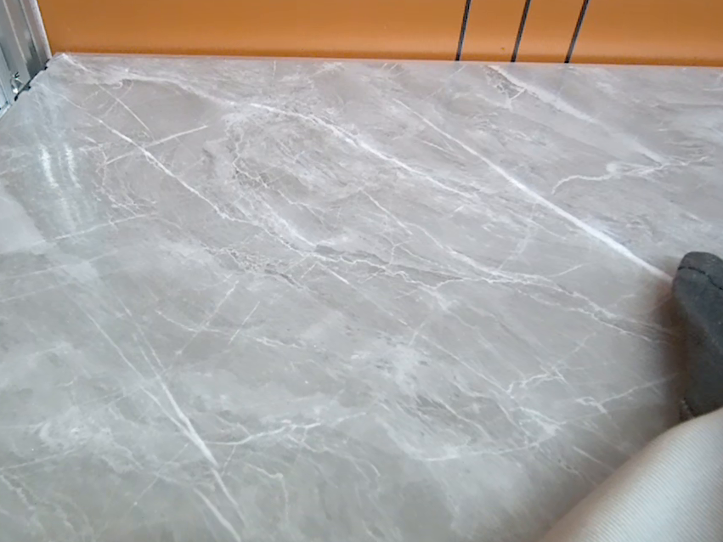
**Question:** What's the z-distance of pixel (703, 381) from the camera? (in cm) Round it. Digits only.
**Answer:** 21

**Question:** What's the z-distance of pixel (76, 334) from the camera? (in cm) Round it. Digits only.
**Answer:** 22

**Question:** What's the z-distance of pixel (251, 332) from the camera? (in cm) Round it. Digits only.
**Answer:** 23

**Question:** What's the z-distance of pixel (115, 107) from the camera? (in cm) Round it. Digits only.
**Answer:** 35

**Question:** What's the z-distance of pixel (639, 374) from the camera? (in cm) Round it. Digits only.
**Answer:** 23

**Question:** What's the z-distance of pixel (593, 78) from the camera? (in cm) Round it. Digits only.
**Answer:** 39

